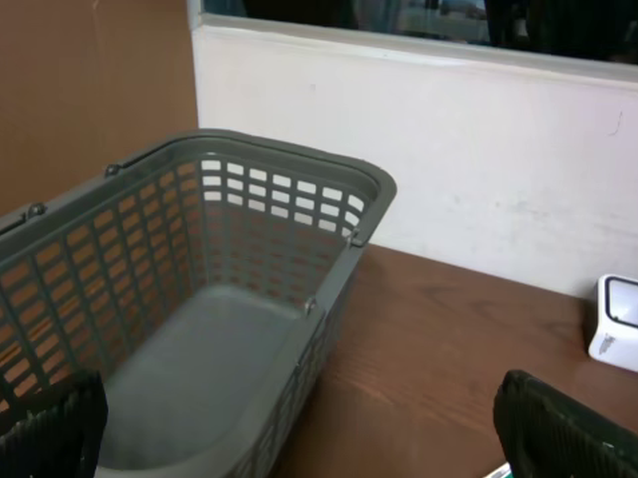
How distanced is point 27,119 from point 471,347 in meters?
0.687

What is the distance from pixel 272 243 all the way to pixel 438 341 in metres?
0.297

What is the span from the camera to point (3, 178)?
1.657 ft

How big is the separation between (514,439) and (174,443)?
0.481 metres

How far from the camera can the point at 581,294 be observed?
779 millimetres

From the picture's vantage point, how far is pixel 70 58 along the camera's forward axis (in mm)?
555

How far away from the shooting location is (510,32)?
661 mm

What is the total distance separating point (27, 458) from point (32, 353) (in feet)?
1.340

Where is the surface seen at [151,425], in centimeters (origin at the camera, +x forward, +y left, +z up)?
(49.5, 19.5, -21.8)

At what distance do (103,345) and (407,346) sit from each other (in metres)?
0.421

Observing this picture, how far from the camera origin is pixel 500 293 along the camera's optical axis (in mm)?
780

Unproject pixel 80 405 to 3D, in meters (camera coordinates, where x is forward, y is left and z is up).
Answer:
(0.083, 0.047, -0.033)

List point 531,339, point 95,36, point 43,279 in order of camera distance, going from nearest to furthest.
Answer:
point 43,279 → point 95,36 → point 531,339

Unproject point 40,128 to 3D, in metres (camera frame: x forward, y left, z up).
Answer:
(0.538, 0.359, 0.142)

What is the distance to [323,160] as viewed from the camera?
1.724ft

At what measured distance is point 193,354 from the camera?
58.2 centimetres

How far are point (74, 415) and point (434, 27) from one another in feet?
2.456

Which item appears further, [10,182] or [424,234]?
[424,234]

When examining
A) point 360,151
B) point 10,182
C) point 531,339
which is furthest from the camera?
point 360,151

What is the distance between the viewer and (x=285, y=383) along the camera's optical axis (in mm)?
262

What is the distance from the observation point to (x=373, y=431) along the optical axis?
1.776ft

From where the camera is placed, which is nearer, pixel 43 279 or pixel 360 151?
pixel 43 279

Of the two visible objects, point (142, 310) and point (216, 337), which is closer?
point (142, 310)
